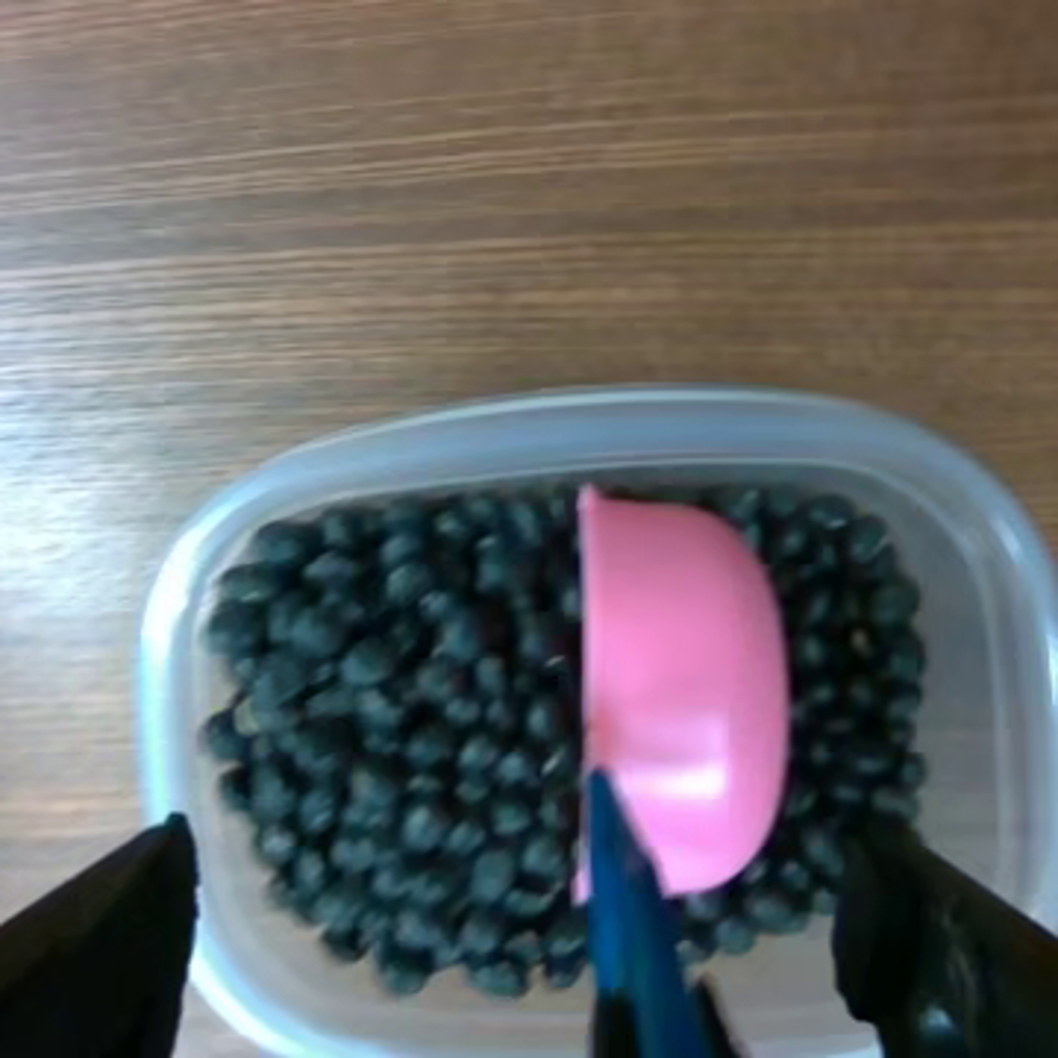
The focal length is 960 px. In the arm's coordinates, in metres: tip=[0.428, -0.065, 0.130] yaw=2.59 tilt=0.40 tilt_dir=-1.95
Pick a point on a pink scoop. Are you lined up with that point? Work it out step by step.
Pink scoop: pixel (689, 662)
Going straight down, the gripper lands at: (565, 697)
Gap right in the picture ≈ 0.021 m
Gap up in the picture ≈ 0.009 m
Picture right, in the arm's axes = (cos(yaw), sin(yaw)) = (cos(2.59), sin(2.59)) = (-0.852, 0.524)
Picture up, in the arm's axes = (-sin(yaw), cos(yaw)) = (-0.524, -0.852)
Move = gap right * picture right + gap up * picture up = 0.021 * (-0.852, 0.524) + 0.009 * (-0.524, -0.852) = (-0.023, 0.003) m
New position = tip + move = (0.428, -0.065) + (-0.023, 0.003) = (0.405, -0.062) m
Length of the move = sqrt((-0.023)^2 + 0.003^2) = 0.023 m
Lined up (within 0.02 m)? 0.023 >= 0.02, so no
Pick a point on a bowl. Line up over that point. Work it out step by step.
Bowl: pixel (668, 436)
Going straight down, the gripper lands at: (565, 697)
Gap right in the picture ≈ 0.018 m
Gap up in the picture ≈ 0.047 m
Picture right, in the arm's axes = (cos(yaw), sin(yaw)) = (cos(2.59), sin(2.59)) = (-0.852, 0.524)
Picture up, in the arm's axes = (-sin(yaw), cos(yaw)) = (-0.524, -0.852)
Move = gap right * picture right + gap up * picture up = 0.018 * (-0.852, 0.524) + 0.047 * (-0.524, -0.852) = (-0.040, -0.031) m
New position = tip + move = (0.428, -0.065) + (-0.040, -0.031) = (0.388, -0.096) m
Length of the move = sqrt((-0.040)^2 + (-0.031)^2) = 0.051 m
Lined up to begin with (within 0.02 m)? 0.051 >= 0.02, so no
